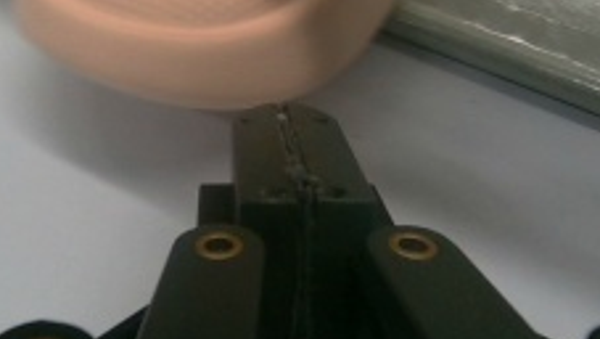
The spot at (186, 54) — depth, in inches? 4.8 inches
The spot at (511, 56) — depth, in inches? 6.1 inches
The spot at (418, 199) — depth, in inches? 5.6 inches
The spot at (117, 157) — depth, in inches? 5.7 inches
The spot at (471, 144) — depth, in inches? 5.9 inches
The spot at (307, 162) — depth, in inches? 3.5 inches
